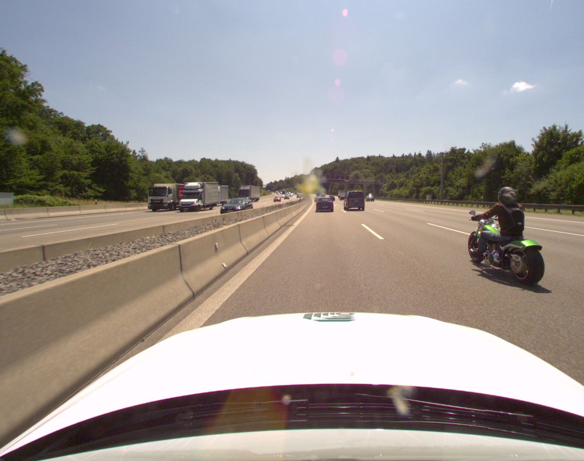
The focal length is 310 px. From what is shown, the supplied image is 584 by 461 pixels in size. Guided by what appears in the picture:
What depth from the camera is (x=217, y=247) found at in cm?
671

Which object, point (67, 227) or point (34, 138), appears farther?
point (34, 138)

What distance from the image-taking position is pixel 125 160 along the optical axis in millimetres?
66259

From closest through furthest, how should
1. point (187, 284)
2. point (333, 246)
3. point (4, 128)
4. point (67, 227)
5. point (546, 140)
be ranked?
1. point (187, 284)
2. point (333, 246)
3. point (67, 227)
4. point (546, 140)
5. point (4, 128)

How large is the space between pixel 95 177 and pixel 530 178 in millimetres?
71666

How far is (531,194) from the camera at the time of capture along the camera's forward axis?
31.1m

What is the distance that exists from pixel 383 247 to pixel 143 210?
39249 mm

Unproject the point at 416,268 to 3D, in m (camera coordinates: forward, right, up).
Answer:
(6.40, 2.62, -0.77)

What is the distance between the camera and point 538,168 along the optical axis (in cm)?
3152

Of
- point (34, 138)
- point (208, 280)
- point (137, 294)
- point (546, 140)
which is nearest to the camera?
point (137, 294)

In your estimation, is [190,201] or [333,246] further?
[190,201]

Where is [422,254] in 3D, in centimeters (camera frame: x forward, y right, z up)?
(764, 331, -60)

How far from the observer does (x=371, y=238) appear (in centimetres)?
1083

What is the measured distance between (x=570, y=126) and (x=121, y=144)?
242 feet

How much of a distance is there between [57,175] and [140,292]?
5948 cm

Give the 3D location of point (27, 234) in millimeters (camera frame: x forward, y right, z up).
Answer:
(15077, -11369, -80)

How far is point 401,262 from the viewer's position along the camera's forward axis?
677 centimetres

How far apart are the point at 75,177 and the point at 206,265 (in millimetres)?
61043

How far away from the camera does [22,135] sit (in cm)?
4210

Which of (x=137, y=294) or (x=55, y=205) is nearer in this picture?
(x=137, y=294)

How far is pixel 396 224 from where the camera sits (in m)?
15.8

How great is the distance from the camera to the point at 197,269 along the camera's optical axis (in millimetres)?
5581

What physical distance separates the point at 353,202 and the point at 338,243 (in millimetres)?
20779
